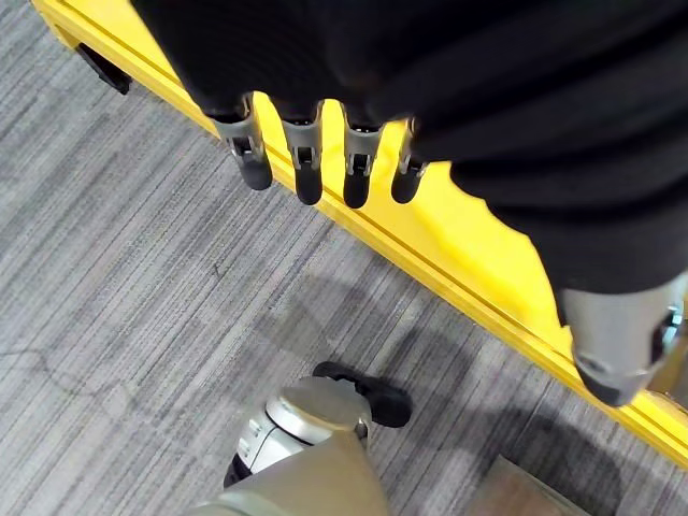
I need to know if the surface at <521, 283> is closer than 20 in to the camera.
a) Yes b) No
a)
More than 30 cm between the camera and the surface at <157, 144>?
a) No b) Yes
b)
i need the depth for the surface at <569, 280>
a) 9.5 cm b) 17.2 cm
a)
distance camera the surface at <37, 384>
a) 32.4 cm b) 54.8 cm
b)
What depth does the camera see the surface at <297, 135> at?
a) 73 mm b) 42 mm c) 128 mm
c)
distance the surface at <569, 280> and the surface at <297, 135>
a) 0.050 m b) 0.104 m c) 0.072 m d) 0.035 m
b)
